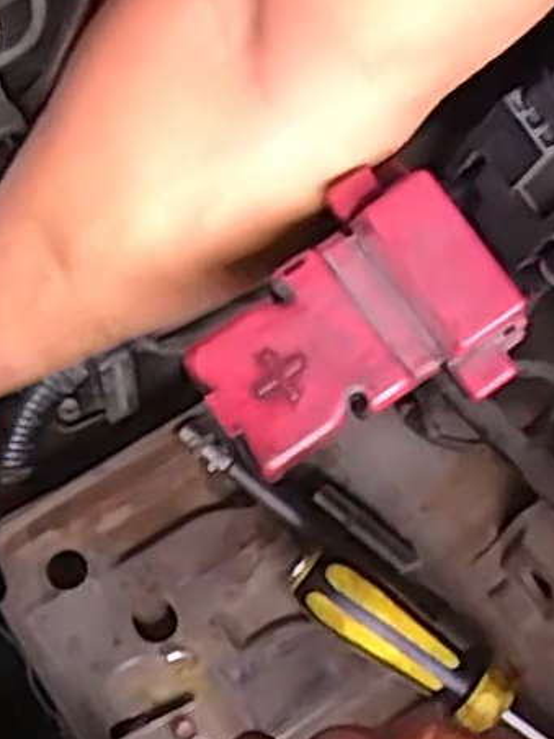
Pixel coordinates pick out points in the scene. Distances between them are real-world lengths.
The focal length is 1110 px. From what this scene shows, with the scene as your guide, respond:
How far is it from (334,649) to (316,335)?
21.6 centimetres

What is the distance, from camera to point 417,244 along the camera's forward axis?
0.35 m

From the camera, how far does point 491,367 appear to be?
0.35 metres

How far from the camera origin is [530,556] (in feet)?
1.61

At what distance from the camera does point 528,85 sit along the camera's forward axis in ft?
1.26

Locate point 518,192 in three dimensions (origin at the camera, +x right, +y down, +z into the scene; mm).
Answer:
(87, -64, 412)

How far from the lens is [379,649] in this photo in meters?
0.49

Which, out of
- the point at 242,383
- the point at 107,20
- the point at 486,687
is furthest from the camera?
the point at 486,687

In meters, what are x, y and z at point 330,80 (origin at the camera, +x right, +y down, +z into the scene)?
(0.016, -0.088, 0.343)

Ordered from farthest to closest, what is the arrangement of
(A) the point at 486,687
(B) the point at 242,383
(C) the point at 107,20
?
(A) the point at 486,687 > (C) the point at 107,20 > (B) the point at 242,383

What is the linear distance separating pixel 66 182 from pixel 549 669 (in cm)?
30.0

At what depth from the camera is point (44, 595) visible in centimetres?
51.1

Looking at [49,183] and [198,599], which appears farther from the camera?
[198,599]

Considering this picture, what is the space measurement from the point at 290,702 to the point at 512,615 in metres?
0.11

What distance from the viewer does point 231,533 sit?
1.745 ft

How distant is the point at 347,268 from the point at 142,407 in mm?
235

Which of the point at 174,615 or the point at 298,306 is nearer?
the point at 298,306

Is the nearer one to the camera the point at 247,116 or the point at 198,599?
the point at 247,116

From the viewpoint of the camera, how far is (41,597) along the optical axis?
510 millimetres

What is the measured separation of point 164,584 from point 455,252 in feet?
0.80

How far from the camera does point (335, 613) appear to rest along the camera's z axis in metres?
0.49

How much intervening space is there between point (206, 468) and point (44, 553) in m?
0.09

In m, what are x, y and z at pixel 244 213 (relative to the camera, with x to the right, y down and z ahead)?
(-0.011, -0.052, 0.371)
